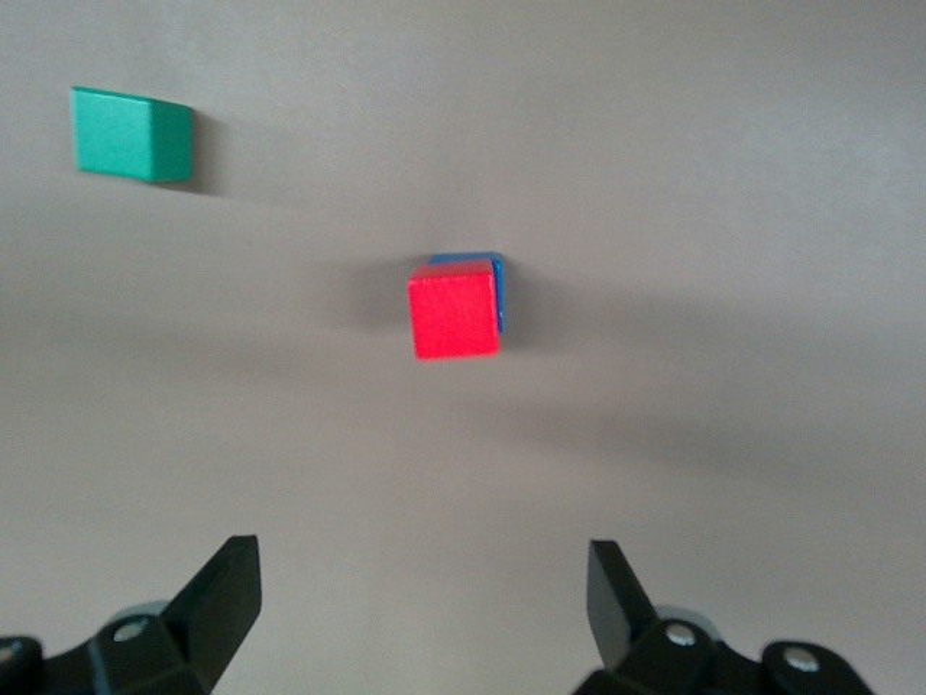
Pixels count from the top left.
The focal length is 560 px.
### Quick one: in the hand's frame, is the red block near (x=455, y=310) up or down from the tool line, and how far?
up: 2.5 inches

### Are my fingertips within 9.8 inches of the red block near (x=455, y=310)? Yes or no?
yes

